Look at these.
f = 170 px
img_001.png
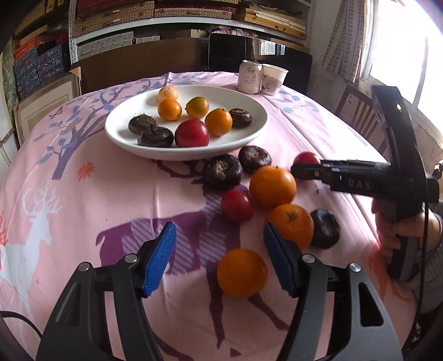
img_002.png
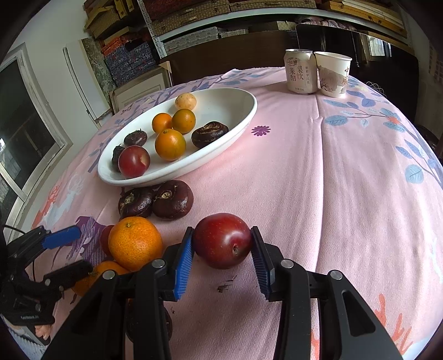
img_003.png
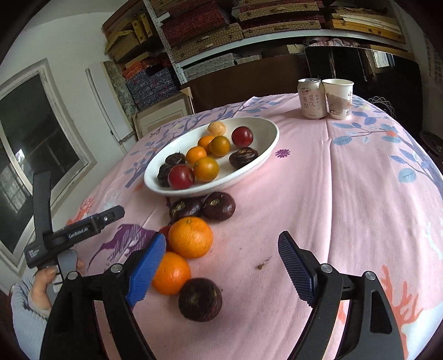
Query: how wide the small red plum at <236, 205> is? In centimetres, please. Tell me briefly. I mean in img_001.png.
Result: 2.8 centimeters
